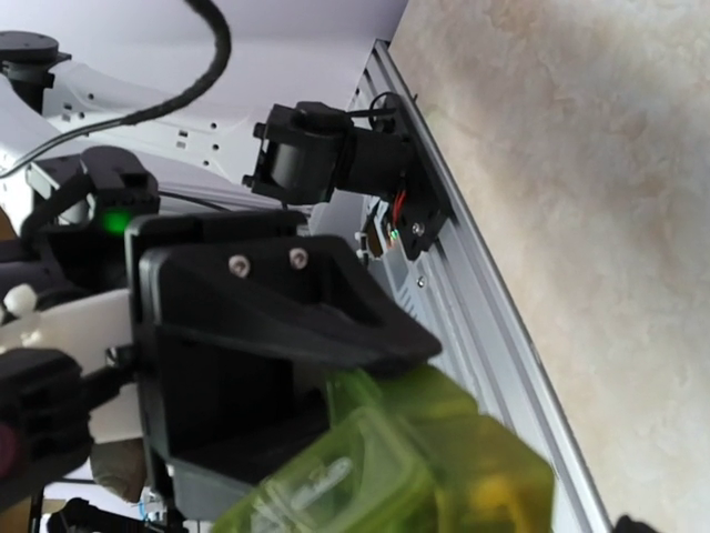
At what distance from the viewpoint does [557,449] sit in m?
0.315

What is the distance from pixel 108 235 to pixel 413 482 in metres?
0.239

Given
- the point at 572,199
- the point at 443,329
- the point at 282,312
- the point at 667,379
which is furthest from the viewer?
the point at 443,329

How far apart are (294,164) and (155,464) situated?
321mm

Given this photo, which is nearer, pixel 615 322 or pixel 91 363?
pixel 91 363

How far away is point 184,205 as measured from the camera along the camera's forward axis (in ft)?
2.514

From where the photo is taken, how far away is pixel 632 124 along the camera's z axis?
289mm

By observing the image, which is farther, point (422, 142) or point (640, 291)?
point (422, 142)

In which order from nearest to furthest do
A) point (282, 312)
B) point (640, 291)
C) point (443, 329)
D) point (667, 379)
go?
point (282, 312) → point (667, 379) → point (640, 291) → point (443, 329)

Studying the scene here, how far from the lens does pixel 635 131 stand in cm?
28.8

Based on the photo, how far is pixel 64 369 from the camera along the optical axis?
139 mm

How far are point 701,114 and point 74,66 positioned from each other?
0.464 metres

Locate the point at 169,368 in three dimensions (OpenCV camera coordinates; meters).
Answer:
(-0.054, 0.030, 0.163)

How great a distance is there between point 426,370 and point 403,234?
400 millimetres

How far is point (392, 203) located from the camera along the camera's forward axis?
21.51 inches

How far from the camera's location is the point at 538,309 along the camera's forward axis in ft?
1.149

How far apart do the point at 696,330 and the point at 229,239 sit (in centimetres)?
21.4

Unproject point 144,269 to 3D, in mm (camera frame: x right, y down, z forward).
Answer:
(-59, 1, 157)

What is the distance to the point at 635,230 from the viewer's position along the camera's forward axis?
283 millimetres

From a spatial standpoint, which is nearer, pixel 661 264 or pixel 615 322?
pixel 661 264

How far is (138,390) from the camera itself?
0.181 meters

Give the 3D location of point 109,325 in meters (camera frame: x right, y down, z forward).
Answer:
(-0.078, 0.019, 0.175)
